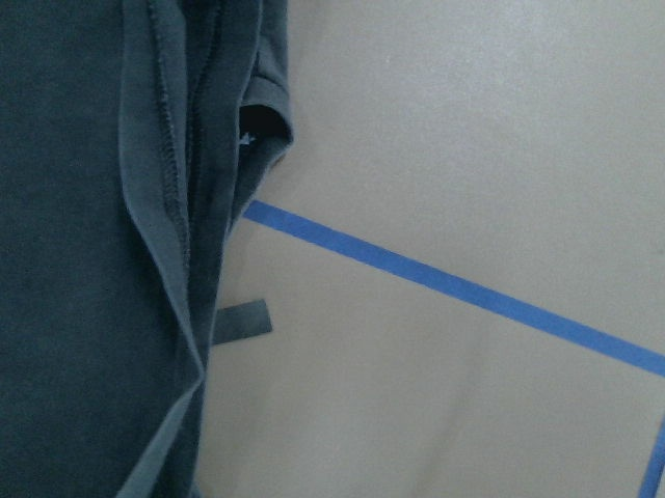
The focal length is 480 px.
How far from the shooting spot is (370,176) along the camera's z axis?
224mm

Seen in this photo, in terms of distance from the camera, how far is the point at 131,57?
0.683 ft

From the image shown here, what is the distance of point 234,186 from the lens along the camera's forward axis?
0.209m

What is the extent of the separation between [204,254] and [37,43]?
0.116m

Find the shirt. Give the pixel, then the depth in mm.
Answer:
(72, 258), 205 mm

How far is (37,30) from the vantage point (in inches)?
8.11

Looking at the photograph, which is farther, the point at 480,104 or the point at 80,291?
the point at 480,104

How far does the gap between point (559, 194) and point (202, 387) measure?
18.9 cm

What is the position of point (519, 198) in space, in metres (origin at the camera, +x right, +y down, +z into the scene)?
(0.089, -0.023, 0.231)

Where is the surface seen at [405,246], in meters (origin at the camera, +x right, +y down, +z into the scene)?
(0.034, 0.000, 0.224)

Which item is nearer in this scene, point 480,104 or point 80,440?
point 80,440

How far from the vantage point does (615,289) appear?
23.4 cm

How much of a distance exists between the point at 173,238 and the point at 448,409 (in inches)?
5.80

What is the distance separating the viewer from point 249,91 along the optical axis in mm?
206

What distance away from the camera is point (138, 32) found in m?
0.209

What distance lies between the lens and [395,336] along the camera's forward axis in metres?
0.223

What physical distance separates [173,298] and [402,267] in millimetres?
103

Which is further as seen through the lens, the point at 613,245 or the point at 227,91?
the point at 613,245
